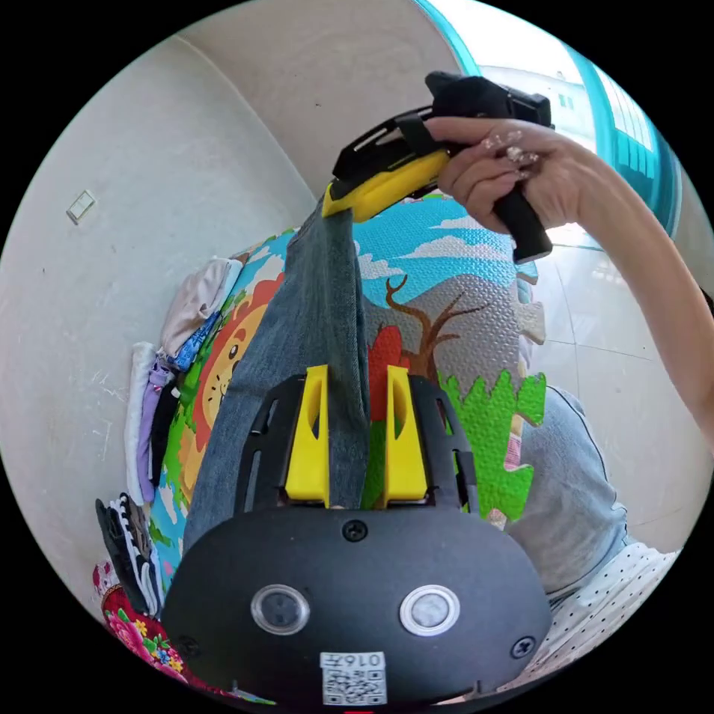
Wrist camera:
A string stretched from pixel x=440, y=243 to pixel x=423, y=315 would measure 14 centimetres.
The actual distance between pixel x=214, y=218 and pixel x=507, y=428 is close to 129 centimetres.
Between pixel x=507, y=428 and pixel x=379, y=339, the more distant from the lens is pixel x=379, y=339.
